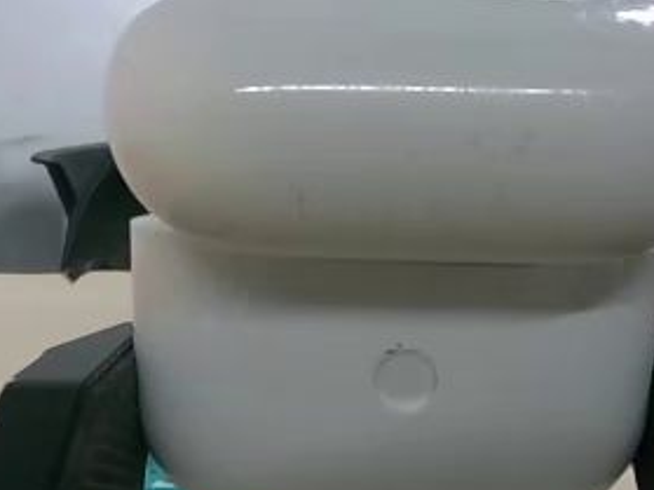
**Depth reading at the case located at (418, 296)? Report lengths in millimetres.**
84 millimetres

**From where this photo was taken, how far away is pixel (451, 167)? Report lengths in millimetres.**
74 millimetres

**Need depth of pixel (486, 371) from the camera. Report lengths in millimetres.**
84 millimetres

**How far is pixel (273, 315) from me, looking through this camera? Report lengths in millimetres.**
85 millimetres

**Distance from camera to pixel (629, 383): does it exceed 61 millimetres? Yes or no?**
yes

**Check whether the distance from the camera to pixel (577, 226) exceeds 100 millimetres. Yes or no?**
no

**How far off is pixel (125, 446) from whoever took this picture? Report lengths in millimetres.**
86 millimetres

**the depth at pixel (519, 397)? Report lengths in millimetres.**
84 millimetres

